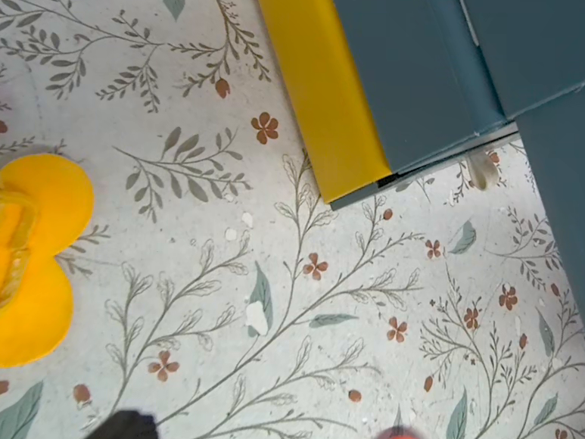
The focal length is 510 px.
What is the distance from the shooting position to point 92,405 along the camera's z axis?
0.250 meters

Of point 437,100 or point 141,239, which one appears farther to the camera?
point 141,239

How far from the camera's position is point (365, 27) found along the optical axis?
0.700 feet

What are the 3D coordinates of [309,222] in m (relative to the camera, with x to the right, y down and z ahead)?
(0.012, 0.000, 0.296)

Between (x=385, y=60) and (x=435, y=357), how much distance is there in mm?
180

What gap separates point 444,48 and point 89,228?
17.9cm

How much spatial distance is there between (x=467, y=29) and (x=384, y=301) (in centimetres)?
17.6

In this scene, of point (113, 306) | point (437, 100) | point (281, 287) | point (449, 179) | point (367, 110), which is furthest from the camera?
point (449, 179)

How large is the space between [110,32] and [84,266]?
110mm

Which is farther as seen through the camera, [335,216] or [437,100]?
[335,216]

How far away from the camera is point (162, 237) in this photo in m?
0.270

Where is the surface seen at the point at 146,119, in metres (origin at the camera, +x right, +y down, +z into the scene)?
(-0.071, -0.049, 0.276)

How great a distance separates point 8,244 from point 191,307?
79 millimetres

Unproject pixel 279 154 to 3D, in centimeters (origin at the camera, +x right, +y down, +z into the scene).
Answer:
(-0.6, -3.6, 29.8)

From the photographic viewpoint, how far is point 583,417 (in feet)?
1.111

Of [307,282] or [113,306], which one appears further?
[307,282]

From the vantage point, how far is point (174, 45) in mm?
287

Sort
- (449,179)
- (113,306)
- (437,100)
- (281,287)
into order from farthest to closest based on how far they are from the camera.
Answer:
(449,179) > (281,287) > (113,306) > (437,100)

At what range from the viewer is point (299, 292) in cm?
28.6

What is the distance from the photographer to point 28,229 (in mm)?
244

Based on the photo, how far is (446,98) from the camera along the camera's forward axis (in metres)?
0.177

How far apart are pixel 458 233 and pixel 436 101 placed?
0.532 feet

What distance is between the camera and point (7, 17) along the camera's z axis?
0.260 metres
